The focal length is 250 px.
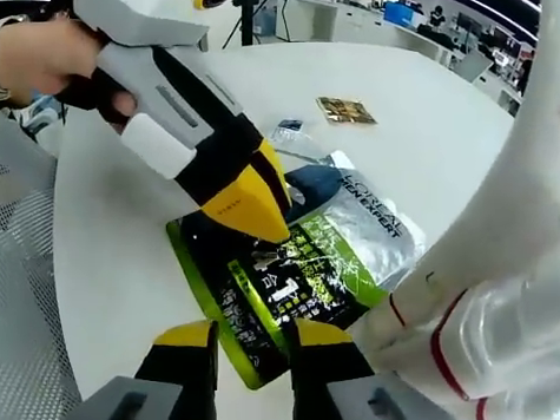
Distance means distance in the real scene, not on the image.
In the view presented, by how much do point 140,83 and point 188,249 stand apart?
0.10 meters

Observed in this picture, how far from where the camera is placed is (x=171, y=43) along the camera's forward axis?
10.4 centimetres

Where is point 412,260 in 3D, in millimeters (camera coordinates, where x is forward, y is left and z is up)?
(158, -95, -35)

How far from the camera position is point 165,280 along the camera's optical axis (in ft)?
0.43

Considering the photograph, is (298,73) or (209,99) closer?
(209,99)

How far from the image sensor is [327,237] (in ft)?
0.53

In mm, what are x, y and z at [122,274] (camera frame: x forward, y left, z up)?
(130, 98, -41)

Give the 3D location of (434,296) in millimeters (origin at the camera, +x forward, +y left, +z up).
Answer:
(76, -58, -32)

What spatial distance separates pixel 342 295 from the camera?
13.7cm

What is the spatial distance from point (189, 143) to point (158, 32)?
0.195ft

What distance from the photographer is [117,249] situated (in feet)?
0.46

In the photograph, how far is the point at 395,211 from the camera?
0.18 m

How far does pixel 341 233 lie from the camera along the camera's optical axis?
165mm

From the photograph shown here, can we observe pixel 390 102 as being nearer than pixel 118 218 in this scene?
No

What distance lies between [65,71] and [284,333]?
0.19 metres

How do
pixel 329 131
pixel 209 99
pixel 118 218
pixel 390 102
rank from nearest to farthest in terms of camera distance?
pixel 209 99
pixel 118 218
pixel 329 131
pixel 390 102

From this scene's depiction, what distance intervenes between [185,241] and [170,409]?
0.12 metres

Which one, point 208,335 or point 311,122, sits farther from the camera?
point 311,122

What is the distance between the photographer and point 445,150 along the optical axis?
10.34 inches

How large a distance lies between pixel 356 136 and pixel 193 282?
21.0 cm

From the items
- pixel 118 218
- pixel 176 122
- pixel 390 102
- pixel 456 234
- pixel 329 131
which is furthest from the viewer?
pixel 390 102

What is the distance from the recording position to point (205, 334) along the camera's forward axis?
0.291ft

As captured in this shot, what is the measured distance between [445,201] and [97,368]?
299mm
